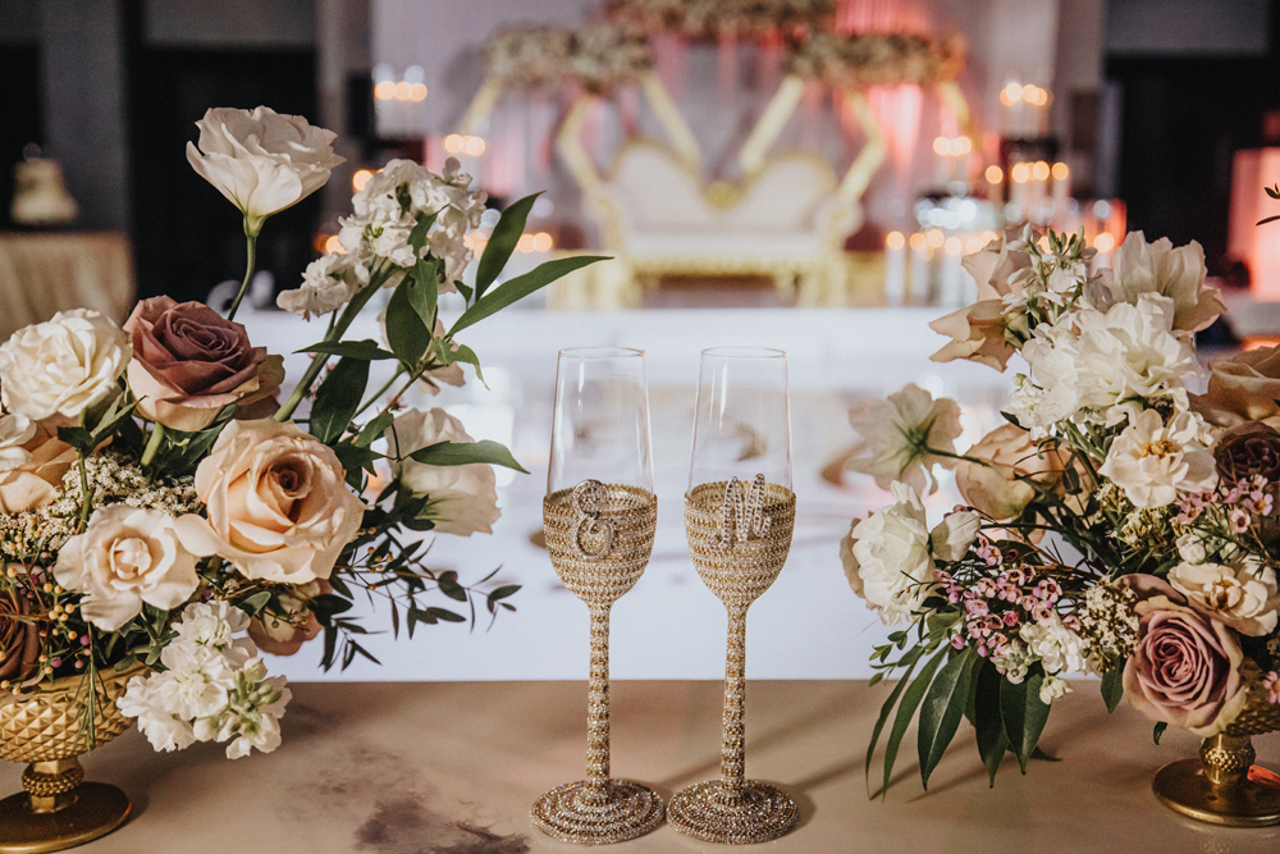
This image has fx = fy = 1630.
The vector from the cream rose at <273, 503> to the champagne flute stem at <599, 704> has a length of 20.0 cm.
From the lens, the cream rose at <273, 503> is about 73.0 cm away.
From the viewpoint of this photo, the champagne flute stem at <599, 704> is 82.1 cm away.
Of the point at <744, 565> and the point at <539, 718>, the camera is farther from the point at <539, 718>.
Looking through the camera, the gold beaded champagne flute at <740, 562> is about 81.0 cm away.
